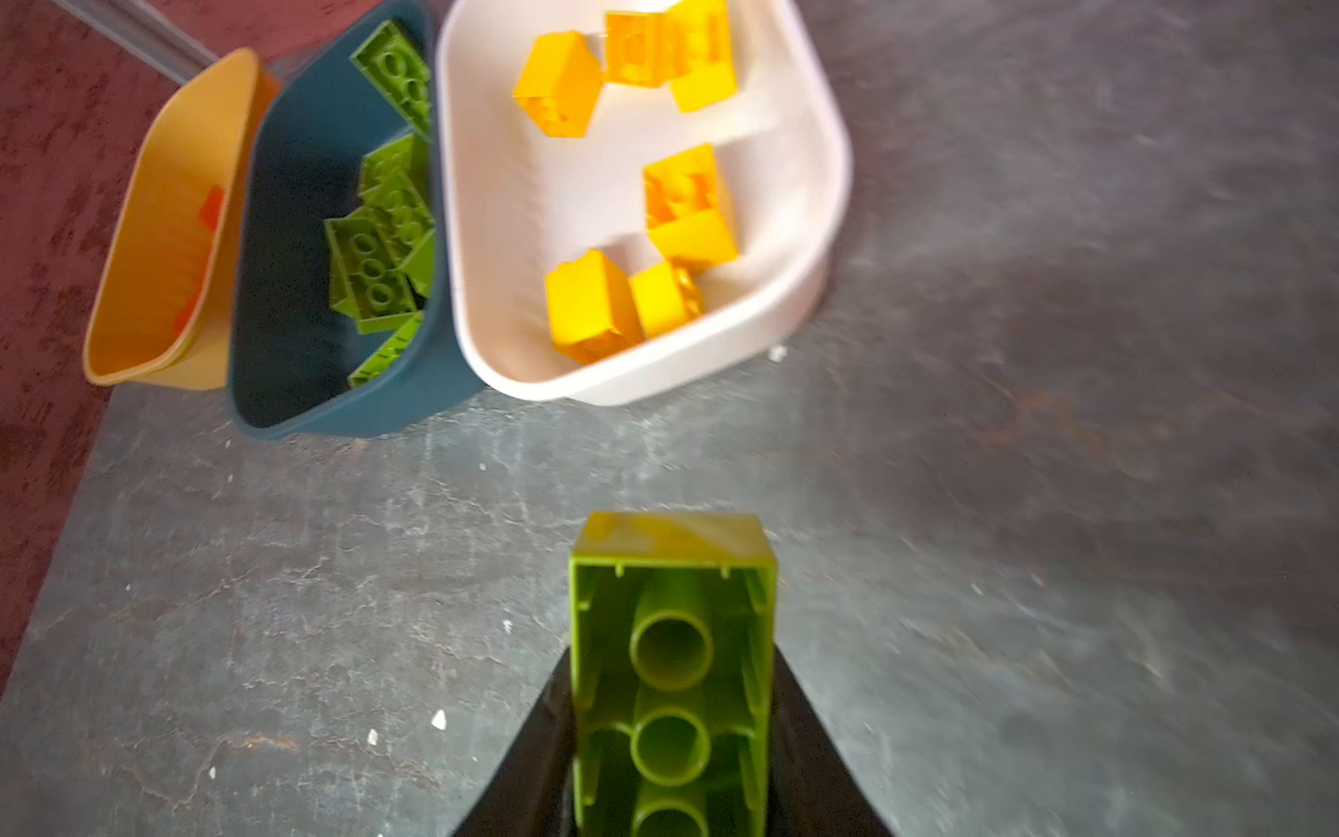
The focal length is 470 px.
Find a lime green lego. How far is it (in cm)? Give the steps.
Location: (653, 556)
Endpoints: (572, 674), (772, 674)
Apparent span = 772 − 572 = 200 px
True span ≈ 3.0 cm
Depth = focal length × true span ÷ apparent span = 470 × 3.0 ÷ 200 = 7.0 cm
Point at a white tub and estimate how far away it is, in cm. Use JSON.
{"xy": [541, 196], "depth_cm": 28.1}
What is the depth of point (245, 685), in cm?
30.2
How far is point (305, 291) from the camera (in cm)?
31.7
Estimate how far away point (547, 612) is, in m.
0.23
